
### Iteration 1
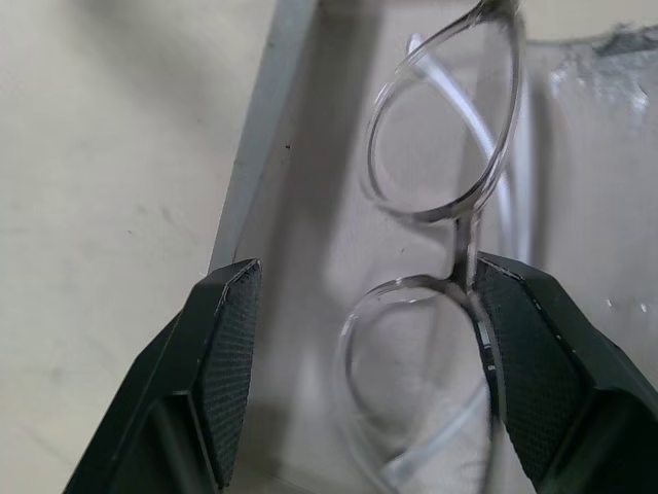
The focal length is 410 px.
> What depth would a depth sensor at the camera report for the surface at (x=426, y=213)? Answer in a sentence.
The picture puts the surface at (x=426, y=213) at a depth of 11.3 centimeters.
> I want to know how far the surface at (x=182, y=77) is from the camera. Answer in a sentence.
From the lens, the surface at (x=182, y=77) is about 13.9 centimeters away.

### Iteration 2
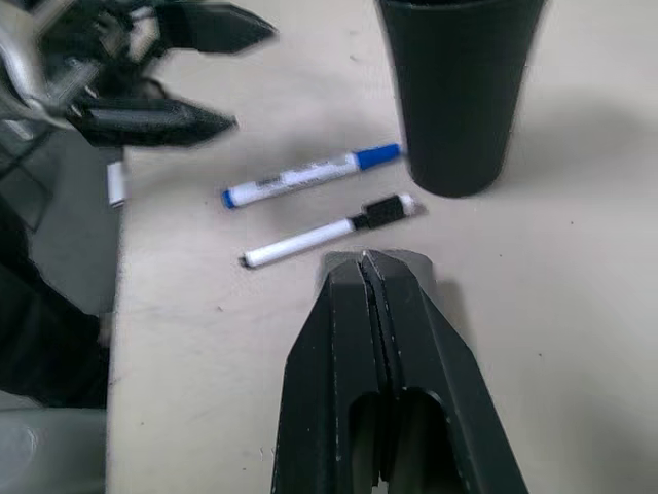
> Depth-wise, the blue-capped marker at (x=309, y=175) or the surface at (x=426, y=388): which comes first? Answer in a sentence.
Looking at the blue-capped marker at (x=309, y=175) and the surface at (x=426, y=388), what sits nearer the lens is the surface at (x=426, y=388).
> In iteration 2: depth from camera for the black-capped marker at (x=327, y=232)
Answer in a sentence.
Along the camera's viewing axis, the black-capped marker at (x=327, y=232) is 24.3 centimeters out.
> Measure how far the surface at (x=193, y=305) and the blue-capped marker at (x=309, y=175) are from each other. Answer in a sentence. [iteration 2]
The blue-capped marker at (x=309, y=175) lies at a distance from the surface at (x=193, y=305) of about 11.3 centimeters.
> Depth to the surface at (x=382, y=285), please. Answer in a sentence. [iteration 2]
The camera sees the surface at (x=382, y=285) at a depth of 7.5 centimeters.
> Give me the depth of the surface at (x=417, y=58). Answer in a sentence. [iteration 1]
Along the camera's viewing axis, the surface at (x=417, y=58) is 12.2 centimeters out.
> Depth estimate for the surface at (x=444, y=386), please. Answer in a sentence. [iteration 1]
The range from the camera to the surface at (x=444, y=386) is 11.0 centimeters.
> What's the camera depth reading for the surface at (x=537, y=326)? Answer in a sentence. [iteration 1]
The depth of the surface at (x=537, y=326) is 7.0 centimeters.
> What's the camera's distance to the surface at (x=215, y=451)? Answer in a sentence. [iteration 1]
The camera's distance to the surface at (x=215, y=451) comes out to 6.5 centimeters.
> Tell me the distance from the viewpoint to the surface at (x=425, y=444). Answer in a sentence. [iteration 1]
The camera's distance to the surface at (x=425, y=444) comes out to 10.7 centimeters.
